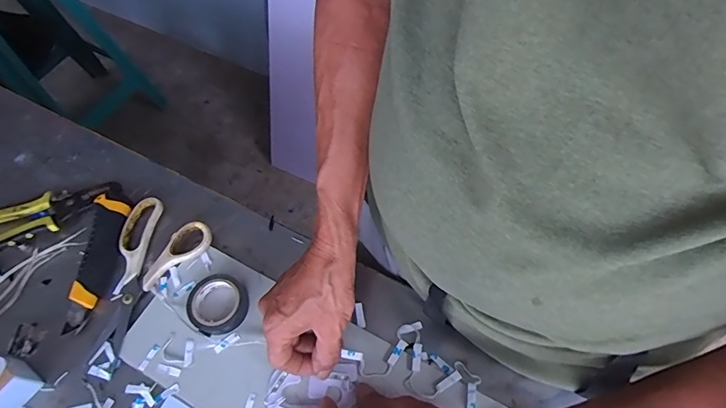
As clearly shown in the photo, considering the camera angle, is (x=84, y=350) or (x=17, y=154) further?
(x=17, y=154)

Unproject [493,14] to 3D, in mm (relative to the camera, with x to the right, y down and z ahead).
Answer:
(57, -83, 191)

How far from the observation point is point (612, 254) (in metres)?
0.213

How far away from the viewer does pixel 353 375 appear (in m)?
0.414

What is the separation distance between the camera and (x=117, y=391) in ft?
1.397

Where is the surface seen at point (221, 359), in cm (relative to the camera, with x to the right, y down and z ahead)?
(-14.0, 15.3, 43.0)

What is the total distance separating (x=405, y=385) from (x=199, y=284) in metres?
0.231

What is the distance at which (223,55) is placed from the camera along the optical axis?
5.407ft

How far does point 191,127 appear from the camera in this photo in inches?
61.60

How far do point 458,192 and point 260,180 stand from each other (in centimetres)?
126.0

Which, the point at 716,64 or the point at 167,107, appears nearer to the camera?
the point at 716,64

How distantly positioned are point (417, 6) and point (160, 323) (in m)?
0.390

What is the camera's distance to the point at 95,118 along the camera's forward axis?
1.480m

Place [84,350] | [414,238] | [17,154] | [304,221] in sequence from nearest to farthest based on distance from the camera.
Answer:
[414,238], [84,350], [17,154], [304,221]

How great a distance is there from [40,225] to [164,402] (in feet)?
0.855

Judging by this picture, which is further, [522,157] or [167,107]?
[167,107]

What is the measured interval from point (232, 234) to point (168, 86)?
1.352 meters

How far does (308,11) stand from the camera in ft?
3.475

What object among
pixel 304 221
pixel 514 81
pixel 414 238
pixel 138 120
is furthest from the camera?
pixel 138 120

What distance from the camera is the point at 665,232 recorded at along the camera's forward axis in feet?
0.693

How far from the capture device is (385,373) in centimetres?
41.6

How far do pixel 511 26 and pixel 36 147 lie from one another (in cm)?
62.8

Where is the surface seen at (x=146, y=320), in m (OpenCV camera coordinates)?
(-0.225, 0.121, 0.453)
